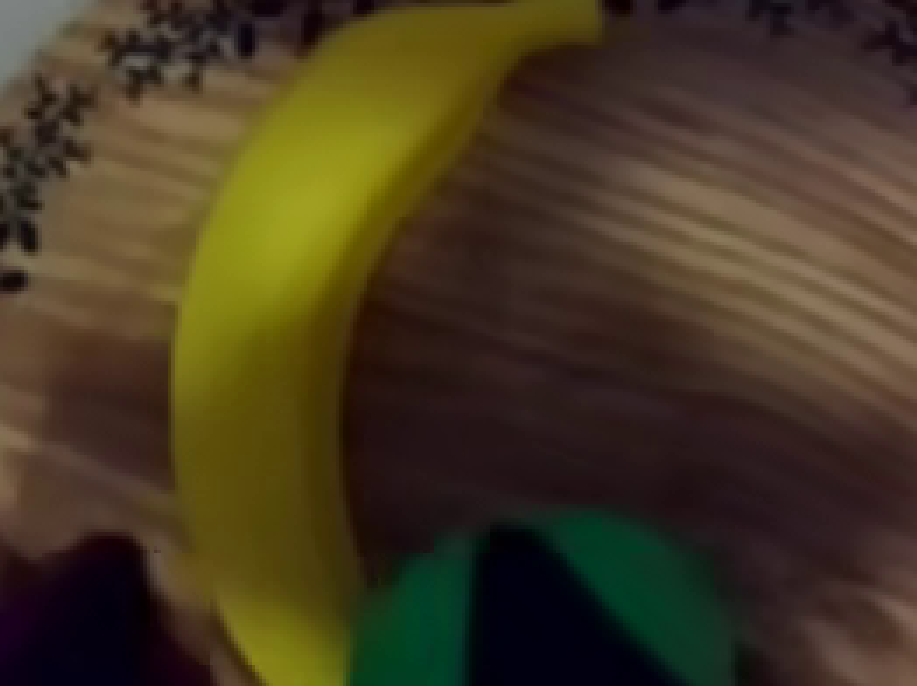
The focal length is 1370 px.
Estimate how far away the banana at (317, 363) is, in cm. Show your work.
True span ≈ 11.9 cm
Edge pixels: (224, 623), (445, 7)
Span in the image = √((445 - 224)² + (623 - 7)²) = 654 px
Depth = focal length × true span / span in the image = 1370 × 11.9 / 654 = 24.9 cm
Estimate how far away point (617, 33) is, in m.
0.250
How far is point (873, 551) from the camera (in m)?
0.241
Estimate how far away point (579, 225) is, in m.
0.257
